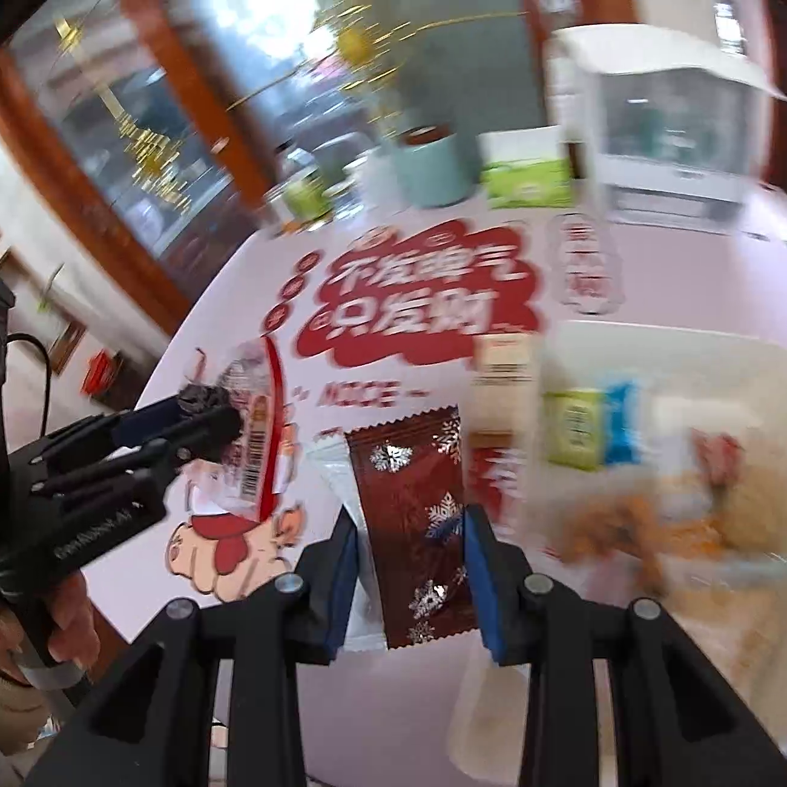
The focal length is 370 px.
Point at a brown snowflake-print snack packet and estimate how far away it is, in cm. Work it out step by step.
Pixel: (410, 515)
Edge pixels: (369, 538), (461, 520)
Span in the image = sqrt((461 - 369)^2 + (538 - 520)^2) = 94 px
Actual span ≈ 2.9 cm
Depth = focal length * actual span / span in the image = 370 * 2.9 / 94 = 11.4 cm
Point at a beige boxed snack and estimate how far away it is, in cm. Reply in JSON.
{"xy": [502, 376], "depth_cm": 33.8}
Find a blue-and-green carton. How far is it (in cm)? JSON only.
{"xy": [589, 424], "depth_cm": 28.1}
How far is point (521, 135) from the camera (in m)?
0.439
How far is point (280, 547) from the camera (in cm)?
33.0
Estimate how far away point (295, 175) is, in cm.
57.5
